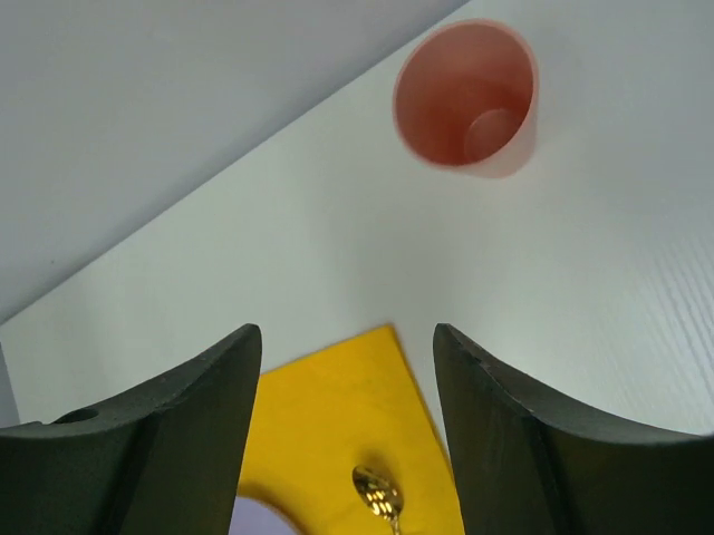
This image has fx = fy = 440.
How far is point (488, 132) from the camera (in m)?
0.37
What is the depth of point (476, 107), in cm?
35.8
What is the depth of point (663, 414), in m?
0.32
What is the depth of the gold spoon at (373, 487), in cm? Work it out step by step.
Physical size ~ 5.9 cm
Edge pixels: (357, 466), (397, 516)
Apparent size = sqrt((397 - 357)**2 + (516 - 466)**2) = 64 px
Distance from the camera = focal length * physical size / apparent size = 440 * 5.9 / 64 = 40.6 cm
